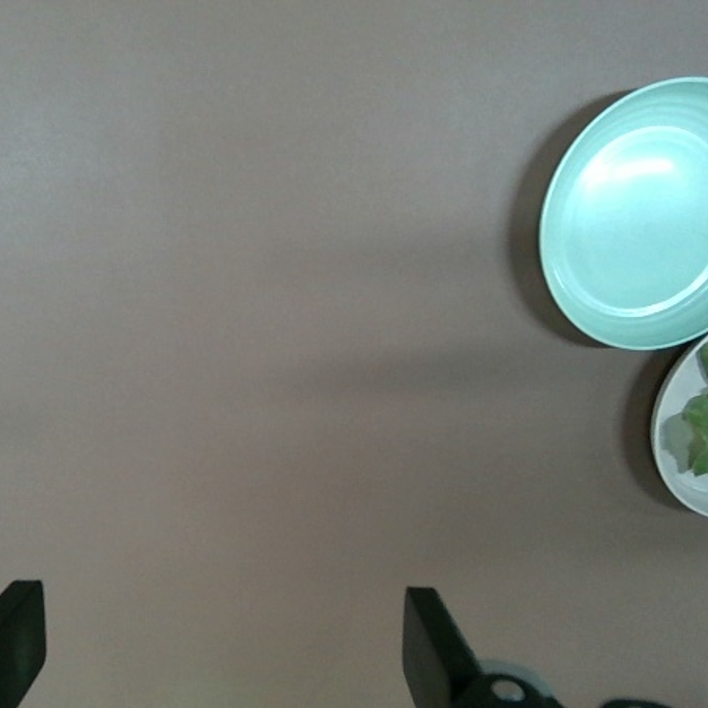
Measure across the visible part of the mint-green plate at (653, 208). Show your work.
True size ≈ 19.5 cm
Edges: (651, 85), (651, 347)
Size in the image = 347 − 85 = 262 px
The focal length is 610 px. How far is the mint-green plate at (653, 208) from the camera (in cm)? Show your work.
Depth = focal length × true size / size in the image = 610 × 19.5 / 262 = 45.4 cm
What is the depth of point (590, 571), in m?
0.574
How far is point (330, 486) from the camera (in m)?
0.528
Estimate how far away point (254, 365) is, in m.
0.490
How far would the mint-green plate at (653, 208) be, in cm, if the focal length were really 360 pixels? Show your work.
Depth = focal length × true size / size in the image = 360 × 19.5 / 262 = 26.8 cm
